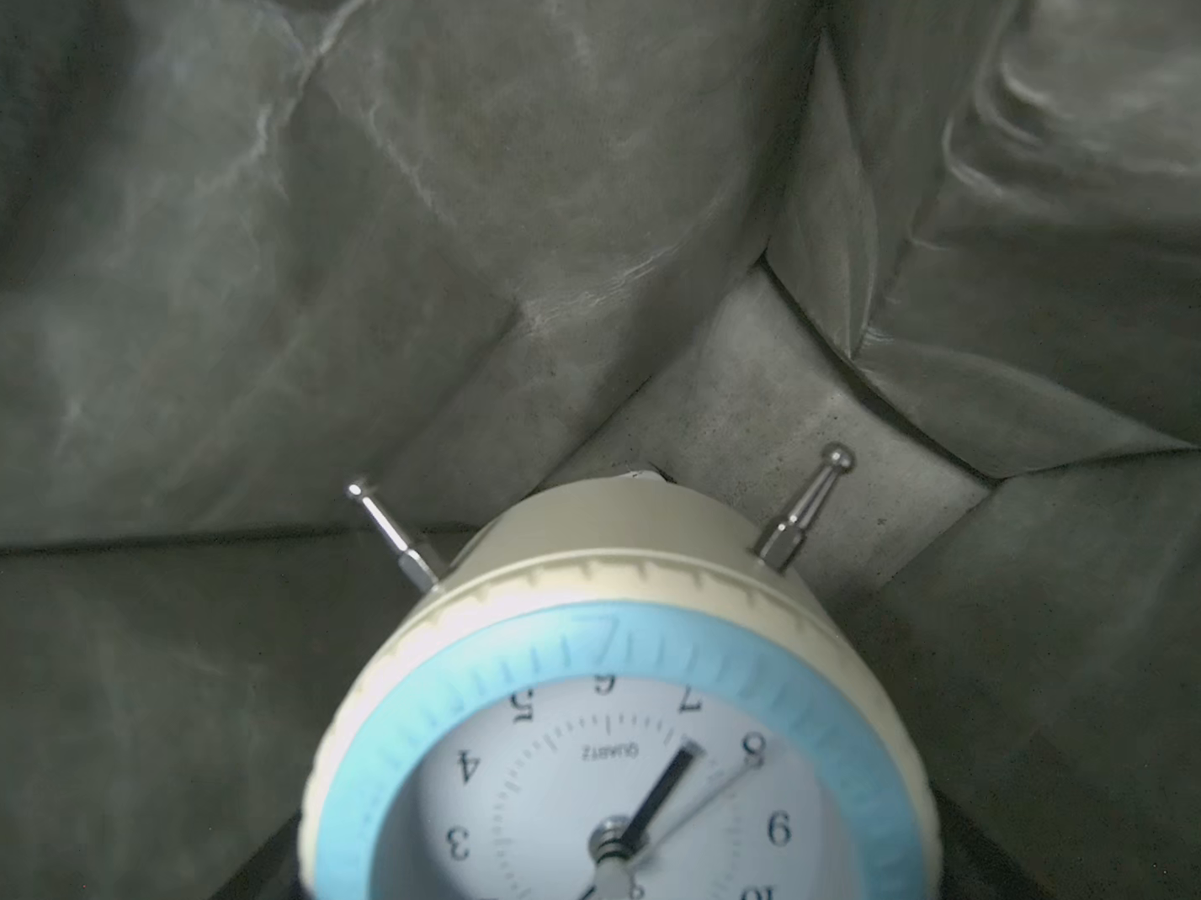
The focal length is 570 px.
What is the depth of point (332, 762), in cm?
7.0
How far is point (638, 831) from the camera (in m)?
0.078
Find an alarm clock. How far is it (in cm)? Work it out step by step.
Location: (609, 785)
Edge pixels: (341, 704), (893, 704)
Size in the image = 893 − 341 = 552 px
Real size ≈ 6.8 cm
Distance from the camera = focal length × real size / size in the image = 570 × 6.8 / 552 = 7.0 cm
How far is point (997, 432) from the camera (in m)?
0.224
